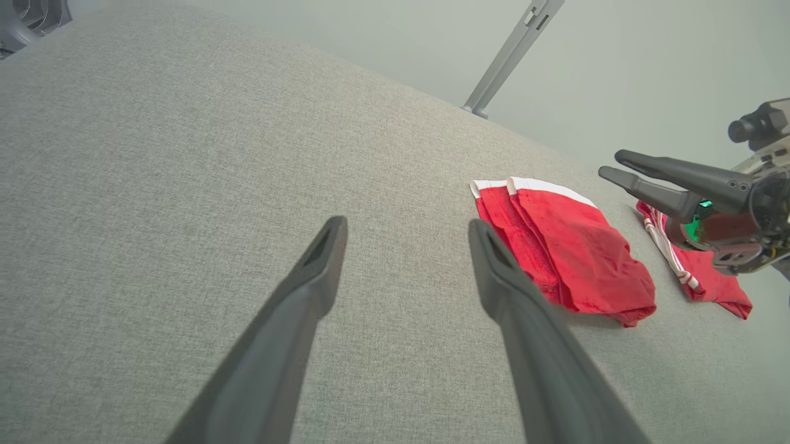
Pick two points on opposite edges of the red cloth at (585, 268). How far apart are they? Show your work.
Actual size ≈ 19.4 cm
Edges: (512, 178), (632, 326)
Apparent size = √((632 - 512)² + (326 - 178)²) = 191 px
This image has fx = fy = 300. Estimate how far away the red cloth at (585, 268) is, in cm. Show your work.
Depth = focal length · actual size / apparent size = 300 · 19.4 / 191 = 30.5 cm
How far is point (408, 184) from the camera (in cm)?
30.0
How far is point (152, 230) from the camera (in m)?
0.189
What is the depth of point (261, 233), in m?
0.215
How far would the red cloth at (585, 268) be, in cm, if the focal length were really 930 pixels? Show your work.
Depth = focal length · actual size / apparent size = 930 · 19.4 / 191 = 94.5 cm
